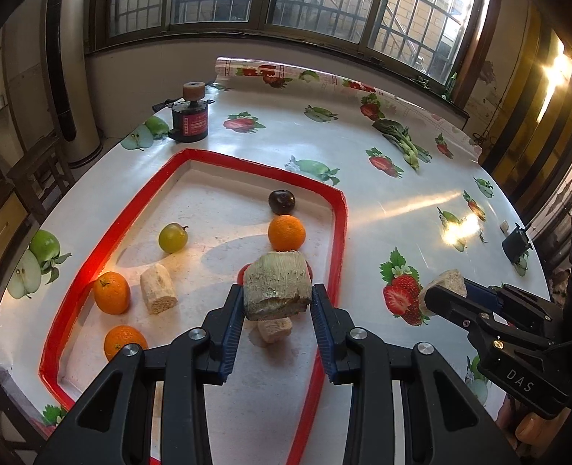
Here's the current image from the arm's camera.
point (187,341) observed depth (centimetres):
7
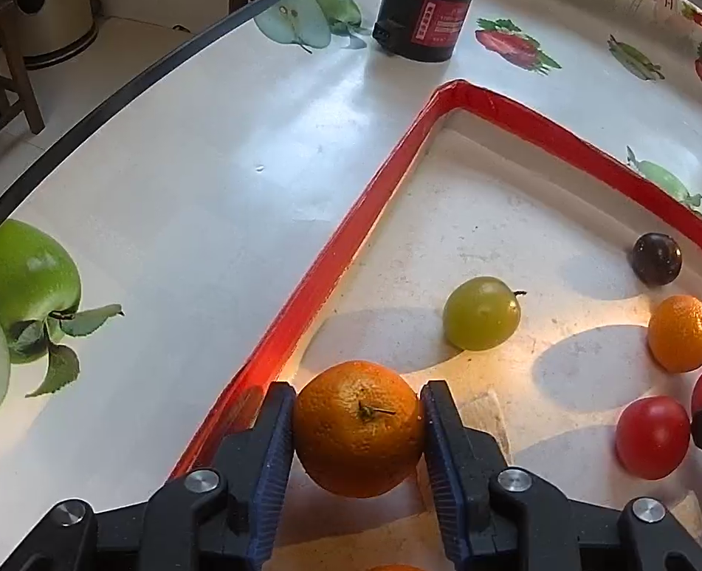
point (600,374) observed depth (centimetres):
17
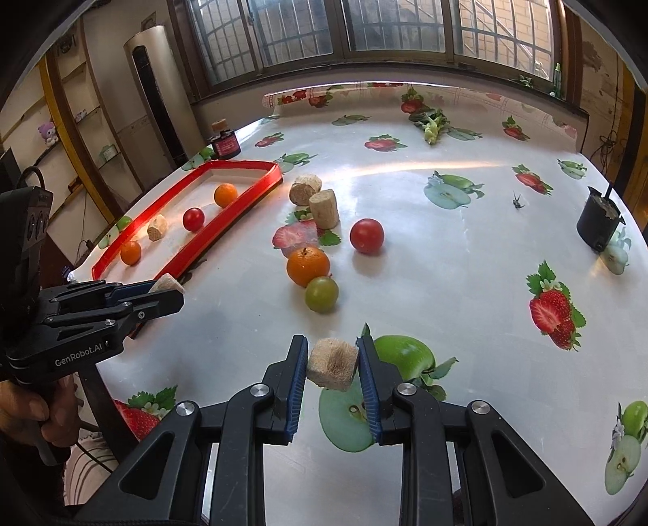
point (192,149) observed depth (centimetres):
163
